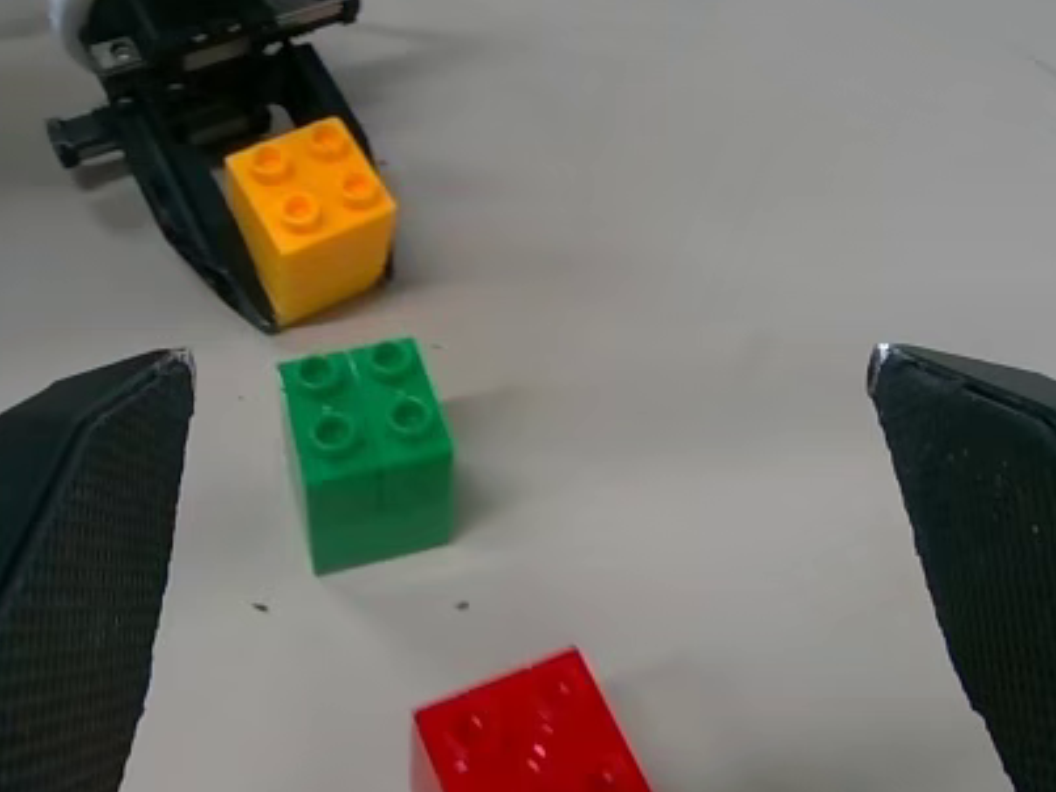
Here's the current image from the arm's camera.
Would you say the green cube is wider than 2 centimetres?
Yes.
Please work out how wide the yellow-orange studded plastic block is.
3.8 centimetres
Tell me the distance from the viewpoint to the yellow-orange studded plastic block.
It's about 25.3 centimetres away.
